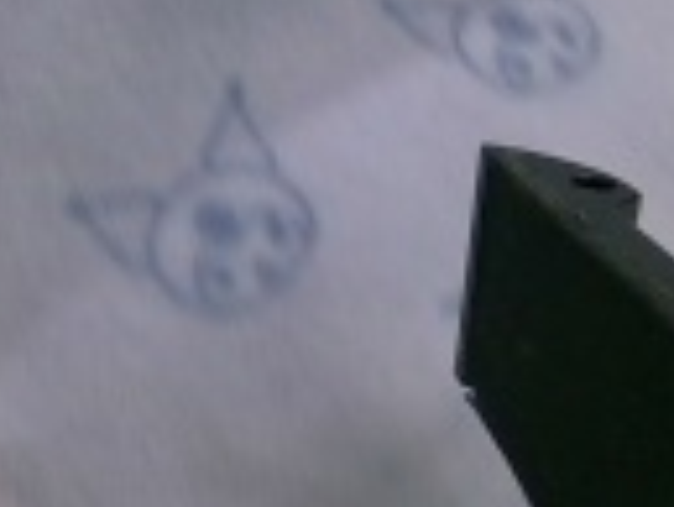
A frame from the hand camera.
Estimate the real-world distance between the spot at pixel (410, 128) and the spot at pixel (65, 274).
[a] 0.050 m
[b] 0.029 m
a
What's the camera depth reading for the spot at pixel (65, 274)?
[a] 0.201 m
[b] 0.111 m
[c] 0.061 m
b
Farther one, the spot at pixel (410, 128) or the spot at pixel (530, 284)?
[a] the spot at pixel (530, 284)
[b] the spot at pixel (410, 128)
b
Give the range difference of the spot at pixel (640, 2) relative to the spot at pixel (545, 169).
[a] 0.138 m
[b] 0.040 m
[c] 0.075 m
c
